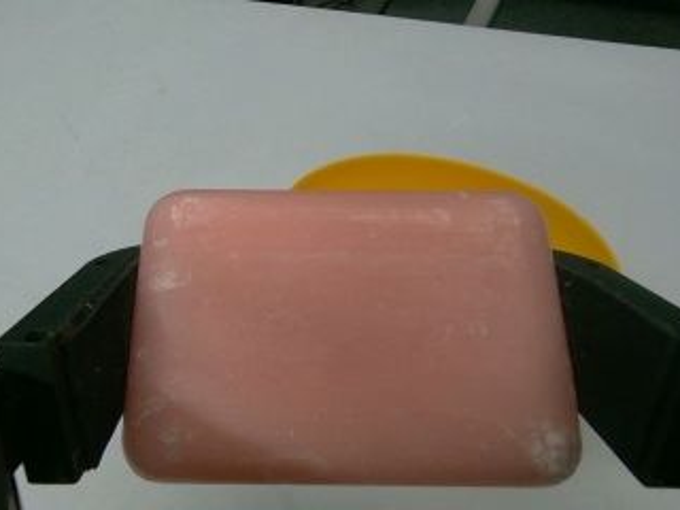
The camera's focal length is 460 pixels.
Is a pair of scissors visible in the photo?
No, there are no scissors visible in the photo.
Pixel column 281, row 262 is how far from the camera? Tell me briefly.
Depth: 8.1 centimeters.
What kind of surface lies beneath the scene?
A plain white surface.
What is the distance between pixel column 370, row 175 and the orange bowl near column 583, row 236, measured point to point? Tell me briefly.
approx 8.7 centimeters
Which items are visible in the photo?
A pink block, a yellow rounded object and black gripper fingers.
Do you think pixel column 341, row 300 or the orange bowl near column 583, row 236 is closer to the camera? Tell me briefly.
Pixel column 341, row 300 is closer.
